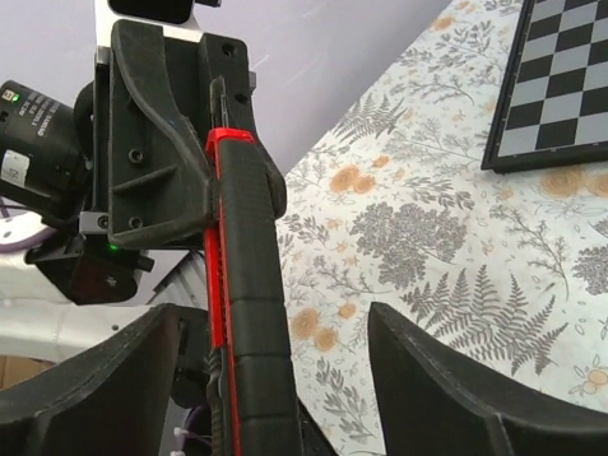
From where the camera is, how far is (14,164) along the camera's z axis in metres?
0.278

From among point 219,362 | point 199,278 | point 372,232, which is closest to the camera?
point 219,362

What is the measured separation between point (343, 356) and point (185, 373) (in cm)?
16.3

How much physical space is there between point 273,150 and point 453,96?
28.4cm

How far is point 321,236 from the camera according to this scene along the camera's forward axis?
65.2 centimetres

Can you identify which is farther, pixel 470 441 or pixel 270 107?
pixel 270 107

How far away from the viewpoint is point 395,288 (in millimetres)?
531

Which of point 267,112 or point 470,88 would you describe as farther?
point 267,112

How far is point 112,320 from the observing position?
46.6cm

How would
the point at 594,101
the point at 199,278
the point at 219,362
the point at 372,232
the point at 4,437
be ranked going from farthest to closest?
the point at 199,278
the point at 372,232
the point at 594,101
the point at 219,362
the point at 4,437

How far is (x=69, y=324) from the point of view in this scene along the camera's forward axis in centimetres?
45.3

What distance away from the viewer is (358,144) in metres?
0.724

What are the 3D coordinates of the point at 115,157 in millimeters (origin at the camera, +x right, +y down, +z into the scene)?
(-81, -30, 212)

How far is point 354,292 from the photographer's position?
56.2cm

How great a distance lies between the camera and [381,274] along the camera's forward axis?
55.5cm

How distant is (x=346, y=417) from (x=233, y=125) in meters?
0.357

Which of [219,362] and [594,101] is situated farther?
[594,101]

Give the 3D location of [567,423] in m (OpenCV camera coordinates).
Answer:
(0.034, 0.025, 0.065)

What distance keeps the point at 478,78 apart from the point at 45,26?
0.540 meters

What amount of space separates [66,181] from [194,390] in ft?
0.870

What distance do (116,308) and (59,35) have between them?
0.360 meters

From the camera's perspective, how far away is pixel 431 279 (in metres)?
0.512

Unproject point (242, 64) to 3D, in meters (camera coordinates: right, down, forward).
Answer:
(-0.029, -0.077, 0.239)
